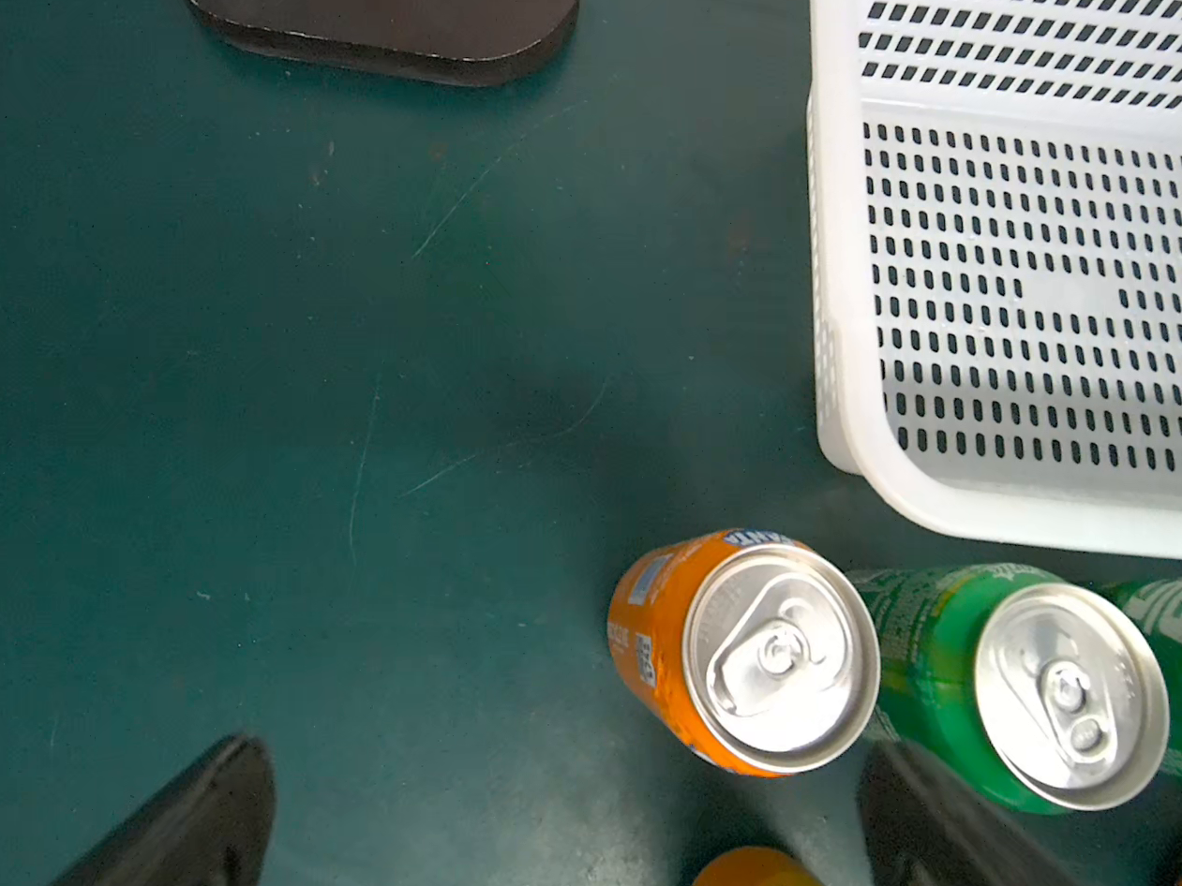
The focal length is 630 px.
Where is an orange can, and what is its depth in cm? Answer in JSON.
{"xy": [741, 636], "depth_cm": 16.9}
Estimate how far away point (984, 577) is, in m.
0.188
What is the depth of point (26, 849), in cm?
24.6
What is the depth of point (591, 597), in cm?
27.9
